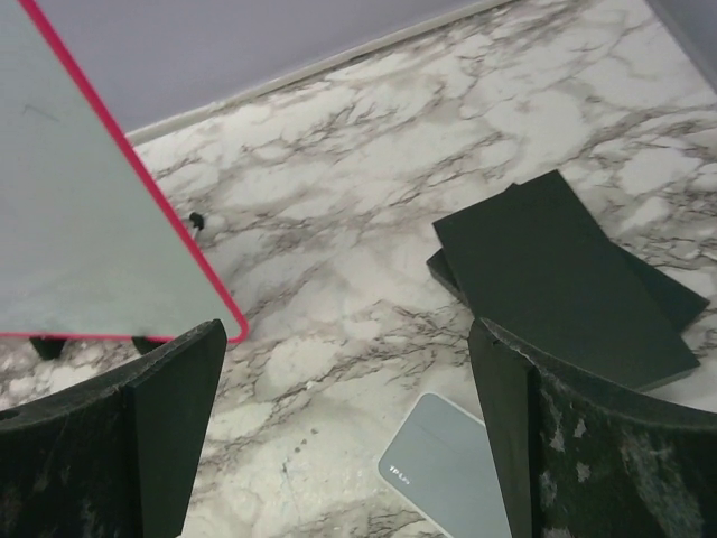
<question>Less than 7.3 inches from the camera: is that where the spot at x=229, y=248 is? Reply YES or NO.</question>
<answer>NO</answer>
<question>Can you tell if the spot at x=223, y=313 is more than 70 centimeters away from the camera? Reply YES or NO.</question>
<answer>NO</answer>
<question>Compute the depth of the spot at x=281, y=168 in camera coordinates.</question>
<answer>around 49.9 centimeters</answer>
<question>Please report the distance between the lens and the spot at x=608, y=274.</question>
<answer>around 27.2 centimeters</answer>
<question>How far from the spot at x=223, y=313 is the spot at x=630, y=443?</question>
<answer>around 32.8 centimeters</answer>
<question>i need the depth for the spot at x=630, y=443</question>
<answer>around 5.8 centimeters</answer>
